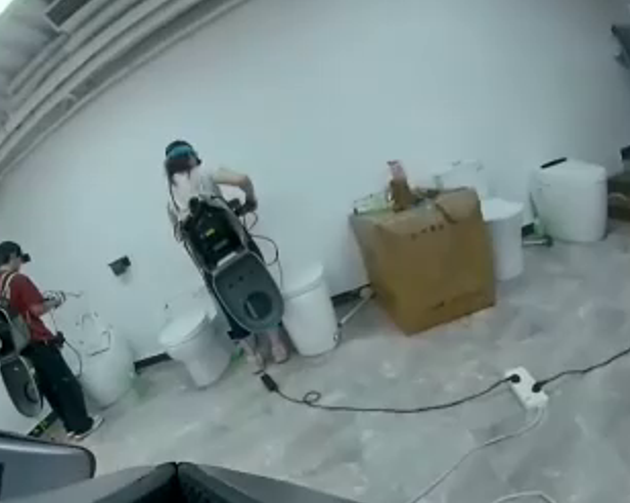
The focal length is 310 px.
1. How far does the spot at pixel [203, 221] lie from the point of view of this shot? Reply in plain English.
The camera's distance to the spot at pixel [203, 221] comes out to 1.6 m.
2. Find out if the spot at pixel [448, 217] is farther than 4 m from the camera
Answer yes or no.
No.
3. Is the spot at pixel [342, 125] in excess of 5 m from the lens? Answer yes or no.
No.
